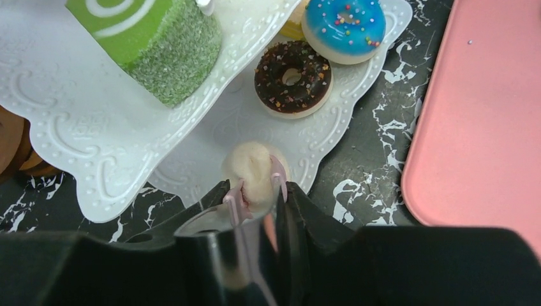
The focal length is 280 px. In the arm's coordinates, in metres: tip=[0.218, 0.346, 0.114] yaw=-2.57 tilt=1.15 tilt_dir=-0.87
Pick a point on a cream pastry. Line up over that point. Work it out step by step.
Cream pastry: pixel (252, 167)
Going straight down, the gripper lands at: (256, 188)
Error right in the image ~ -0.002 m
Error up in the image ~ 0.012 m
Image right, in the arm's axes = (cos(yaw), sin(yaw)) = (cos(-2.57), sin(-2.57)) = (-0.841, -0.541)
Image up, in the arm's axes = (-sin(yaw), cos(yaw)) = (0.541, -0.841)
Move = error right * image right + error up * image up = -0.002 * (-0.841, -0.541) + 0.012 * (0.541, -0.841) = (0.008, -0.009) m
Target = tip + move = (0.218, 0.346) + (0.008, -0.009) = (0.226, 0.337) m
Length of the move = sqrt(0.008**2 + (-0.009)**2) = 0.012 m
Lined up already (within 0.02 m)? 0.012 < 0.02, so yes
